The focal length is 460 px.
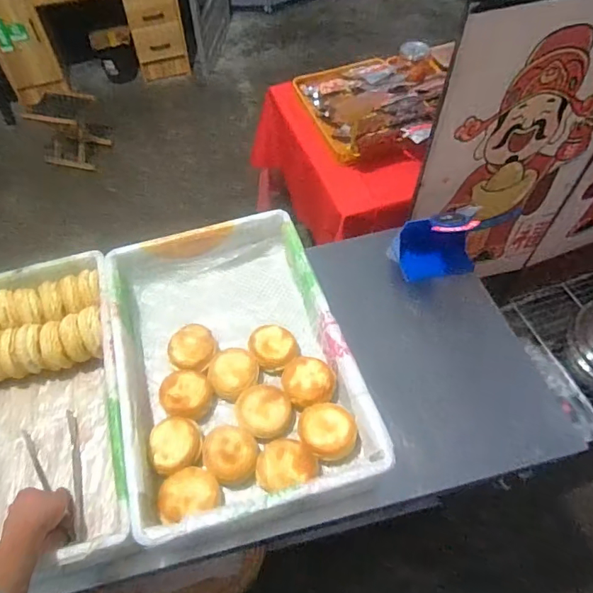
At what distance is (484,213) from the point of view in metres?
1.365

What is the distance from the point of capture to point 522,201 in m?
1.395

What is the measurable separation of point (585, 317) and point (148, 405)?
4.558 ft

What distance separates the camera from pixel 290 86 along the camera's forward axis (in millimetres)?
1624

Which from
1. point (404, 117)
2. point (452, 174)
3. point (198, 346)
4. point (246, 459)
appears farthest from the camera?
point (404, 117)

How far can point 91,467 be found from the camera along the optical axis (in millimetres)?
837

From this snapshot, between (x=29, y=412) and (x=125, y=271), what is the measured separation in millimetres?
350

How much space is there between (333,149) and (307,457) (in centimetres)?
101.7

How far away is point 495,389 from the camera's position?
3.143 ft

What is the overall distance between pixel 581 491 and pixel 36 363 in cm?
182.7

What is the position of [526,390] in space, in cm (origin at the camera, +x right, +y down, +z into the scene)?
(44.5, 18.6, 94.8)

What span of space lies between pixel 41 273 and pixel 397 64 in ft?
4.358

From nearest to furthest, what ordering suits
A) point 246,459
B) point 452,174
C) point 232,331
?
point 246,459 → point 232,331 → point 452,174

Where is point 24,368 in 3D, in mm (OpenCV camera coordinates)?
(-559, 149, 904)

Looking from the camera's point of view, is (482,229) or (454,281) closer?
(454,281)

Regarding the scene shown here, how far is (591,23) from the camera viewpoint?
0.989 meters

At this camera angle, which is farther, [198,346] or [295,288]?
[295,288]

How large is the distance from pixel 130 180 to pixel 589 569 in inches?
105.99

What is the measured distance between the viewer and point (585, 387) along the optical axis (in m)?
1.491

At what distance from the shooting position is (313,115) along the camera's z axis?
5.060 ft

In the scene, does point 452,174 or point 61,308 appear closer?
point 61,308

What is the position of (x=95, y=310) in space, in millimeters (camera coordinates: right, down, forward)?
(-410, 29, 909)

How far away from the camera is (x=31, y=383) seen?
0.932 metres
